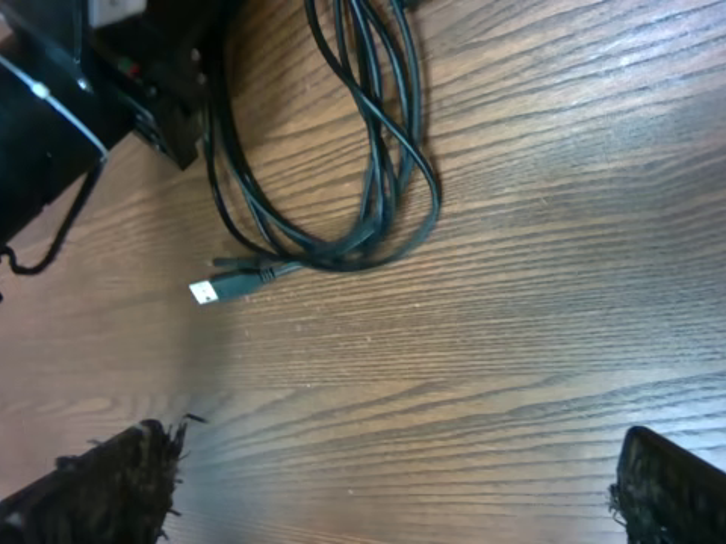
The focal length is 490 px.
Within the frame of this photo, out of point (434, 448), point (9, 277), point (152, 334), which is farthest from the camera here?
point (9, 277)

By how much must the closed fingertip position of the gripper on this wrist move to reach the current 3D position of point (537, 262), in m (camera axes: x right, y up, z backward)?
(0.075, 0.039, -0.131)

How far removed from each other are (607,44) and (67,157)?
23.1 centimetres

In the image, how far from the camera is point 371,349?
29.8cm

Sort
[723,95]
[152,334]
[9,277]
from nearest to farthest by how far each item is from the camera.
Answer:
[723,95] → [152,334] → [9,277]

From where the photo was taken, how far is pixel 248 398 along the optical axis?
379 millimetres

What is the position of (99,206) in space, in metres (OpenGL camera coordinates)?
(-0.211, 0.053, -0.412)

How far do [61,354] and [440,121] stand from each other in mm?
483

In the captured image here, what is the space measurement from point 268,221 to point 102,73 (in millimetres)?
122

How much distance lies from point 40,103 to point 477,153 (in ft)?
0.611

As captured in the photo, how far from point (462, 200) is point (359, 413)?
159 millimetres

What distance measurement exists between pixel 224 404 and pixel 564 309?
11.10 inches

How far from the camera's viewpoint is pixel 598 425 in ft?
0.763

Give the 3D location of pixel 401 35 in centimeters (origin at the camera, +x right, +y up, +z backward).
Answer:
(1.9, 11.2, -23.1)

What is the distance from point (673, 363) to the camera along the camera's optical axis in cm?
20.5

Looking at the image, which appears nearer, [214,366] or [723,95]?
[723,95]

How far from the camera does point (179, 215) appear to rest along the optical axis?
1.179 feet

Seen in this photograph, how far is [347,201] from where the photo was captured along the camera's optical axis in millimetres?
276

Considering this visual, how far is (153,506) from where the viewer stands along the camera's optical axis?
87 millimetres

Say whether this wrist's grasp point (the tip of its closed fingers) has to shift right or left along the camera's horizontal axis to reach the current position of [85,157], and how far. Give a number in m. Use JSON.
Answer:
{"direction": "left", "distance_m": 0.132}

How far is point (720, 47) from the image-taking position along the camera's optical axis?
165 mm

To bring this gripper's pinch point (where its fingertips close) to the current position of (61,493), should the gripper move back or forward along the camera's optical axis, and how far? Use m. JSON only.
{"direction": "back", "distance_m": 0.025}

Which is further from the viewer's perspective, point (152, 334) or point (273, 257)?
point (152, 334)

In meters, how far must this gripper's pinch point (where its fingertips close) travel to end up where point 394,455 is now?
0.235

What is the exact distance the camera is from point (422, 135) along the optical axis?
23.9cm

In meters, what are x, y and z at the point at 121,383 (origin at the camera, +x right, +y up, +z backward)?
(-0.224, -0.104, -0.478)

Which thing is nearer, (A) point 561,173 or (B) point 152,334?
(A) point 561,173
